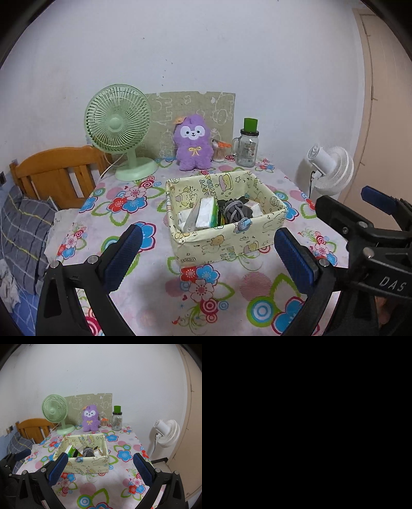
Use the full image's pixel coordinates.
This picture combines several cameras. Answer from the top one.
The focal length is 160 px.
Is the purple plush toy at (192,144) more than 8.3 centimeters in width?

Yes.

Out of the white fan at (332,168) and the green-and-white tissue pack at (206,213), which is closer in?

The green-and-white tissue pack.

Let me know the depth of the cotton-swab cup at (219,152). Answer in cm. Roughly is fine.

Roughly 63 centimeters.

